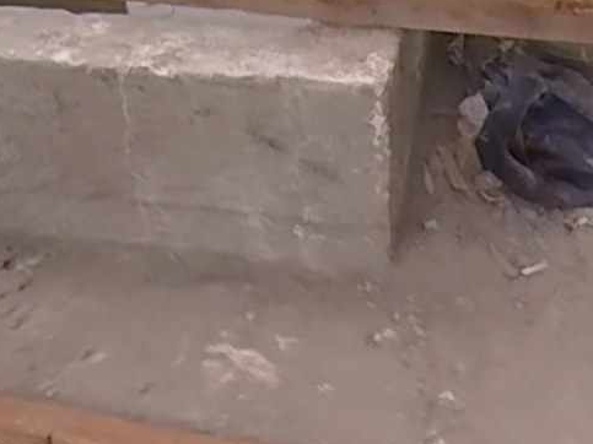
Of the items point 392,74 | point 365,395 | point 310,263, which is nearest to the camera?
point 392,74

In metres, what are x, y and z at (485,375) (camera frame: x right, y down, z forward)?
(0.208, 0.169, 0.930)

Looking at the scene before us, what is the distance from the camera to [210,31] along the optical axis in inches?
35.31

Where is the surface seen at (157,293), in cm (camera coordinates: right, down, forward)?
(-16.8, 8.7, 104.6)

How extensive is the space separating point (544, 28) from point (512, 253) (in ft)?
1.005

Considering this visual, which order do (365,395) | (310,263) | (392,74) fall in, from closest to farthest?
(392,74) → (365,395) → (310,263)

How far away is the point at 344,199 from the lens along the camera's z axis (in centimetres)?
93.8

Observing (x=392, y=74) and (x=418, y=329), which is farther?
(x=418, y=329)

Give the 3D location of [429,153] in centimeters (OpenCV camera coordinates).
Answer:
(18.5, -9.5, 116.7)

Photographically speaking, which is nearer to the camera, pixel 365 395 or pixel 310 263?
pixel 365 395

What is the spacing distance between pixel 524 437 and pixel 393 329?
7.43 inches

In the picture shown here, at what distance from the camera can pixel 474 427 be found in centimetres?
89.5

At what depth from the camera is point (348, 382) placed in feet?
3.124

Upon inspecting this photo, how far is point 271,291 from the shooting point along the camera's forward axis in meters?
1.043

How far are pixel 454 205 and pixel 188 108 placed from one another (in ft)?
1.320

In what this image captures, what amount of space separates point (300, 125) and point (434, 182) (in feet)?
1.046

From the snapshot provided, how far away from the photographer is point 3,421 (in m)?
0.917

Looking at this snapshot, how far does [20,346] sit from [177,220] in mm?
236

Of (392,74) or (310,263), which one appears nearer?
(392,74)

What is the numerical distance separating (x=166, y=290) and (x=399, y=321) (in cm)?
28.7

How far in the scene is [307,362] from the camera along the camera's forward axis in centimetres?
97.5

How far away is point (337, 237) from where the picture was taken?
1003 millimetres

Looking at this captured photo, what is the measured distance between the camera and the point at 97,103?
3.041ft
